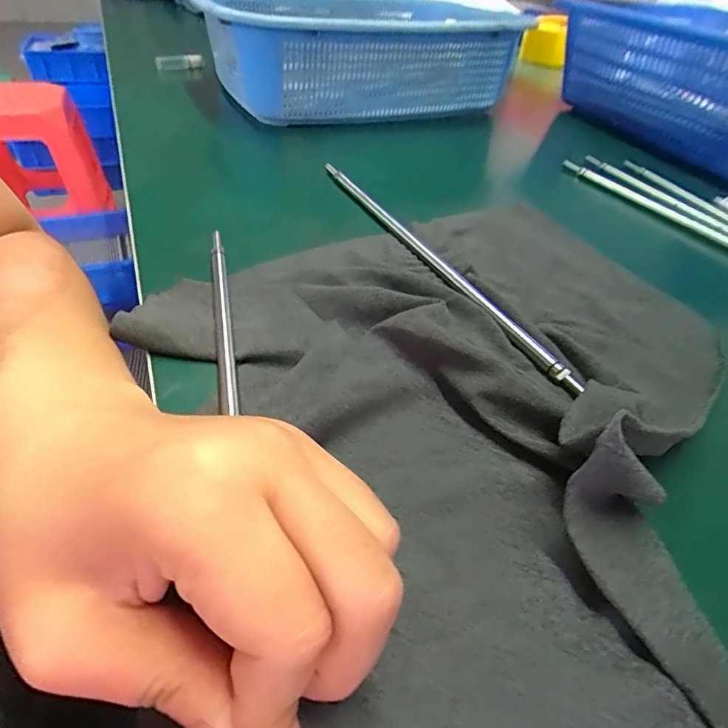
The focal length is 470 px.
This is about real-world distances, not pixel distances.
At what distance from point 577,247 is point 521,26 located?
292 mm

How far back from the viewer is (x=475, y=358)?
0.19 m

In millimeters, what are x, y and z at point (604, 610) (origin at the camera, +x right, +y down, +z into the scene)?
(72, 74, 142)

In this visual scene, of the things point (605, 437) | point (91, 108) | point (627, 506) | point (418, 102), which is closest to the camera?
point (605, 437)

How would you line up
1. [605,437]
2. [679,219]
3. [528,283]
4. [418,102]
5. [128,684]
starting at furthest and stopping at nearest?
[418,102], [679,219], [528,283], [605,437], [128,684]

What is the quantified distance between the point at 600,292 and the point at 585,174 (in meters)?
0.20

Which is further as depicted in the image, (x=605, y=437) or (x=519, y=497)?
(x=519, y=497)

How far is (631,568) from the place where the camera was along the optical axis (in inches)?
5.67

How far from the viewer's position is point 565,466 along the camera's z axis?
17.3cm

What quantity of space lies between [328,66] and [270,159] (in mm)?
96

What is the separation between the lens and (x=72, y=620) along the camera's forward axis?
0.10m

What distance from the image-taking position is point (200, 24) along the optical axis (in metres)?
0.82

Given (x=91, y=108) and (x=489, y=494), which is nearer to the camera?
(x=489, y=494)

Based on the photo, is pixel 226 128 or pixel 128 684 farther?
pixel 226 128

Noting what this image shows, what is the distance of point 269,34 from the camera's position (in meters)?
0.38

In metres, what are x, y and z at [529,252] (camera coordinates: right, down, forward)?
(0.104, -0.070, 0.294)

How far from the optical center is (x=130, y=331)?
0.21 meters

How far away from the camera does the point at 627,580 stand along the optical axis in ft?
0.46

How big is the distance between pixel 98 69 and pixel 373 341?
184.6 cm

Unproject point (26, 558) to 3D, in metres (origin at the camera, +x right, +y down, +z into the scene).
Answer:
(-0.076, 0.044, 0.105)

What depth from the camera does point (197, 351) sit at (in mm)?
209

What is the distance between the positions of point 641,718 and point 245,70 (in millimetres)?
487

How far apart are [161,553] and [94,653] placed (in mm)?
32
